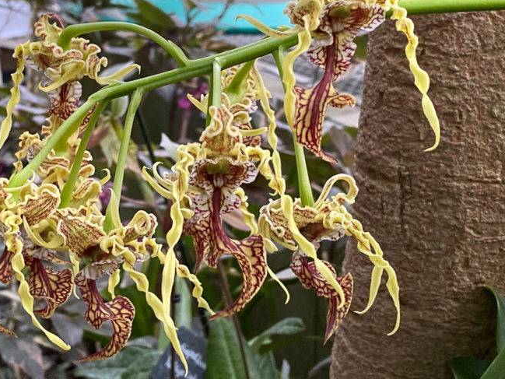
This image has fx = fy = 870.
need width of the yellow orchid flower at 219,194
Use a full sentence.
=> The true width of the yellow orchid flower at 219,194 is 5.5 centimeters.
What is the distance between the orchid inflorescence at 194,184 and the yellow orchid flower at 219,194, measured point to point? Use a full sentence.
=> The yellow orchid flower at 219,194 lies at a distance from the orchid inflorescence at 194,184 of about 1.4 centimeters.
From this vantage point, how far off is the orchid inflorescence? Use a full sentence.
=> The z-distance from the camera to the orchid inflorescence is 39.0 centimeters.
Let me know the depth of the yellow orchid flower at 219,194. Use a full sentence.
=> Relative to the camera, the yellow orchid flower at 219,194 sits at a depth of 39.8 centimeters.
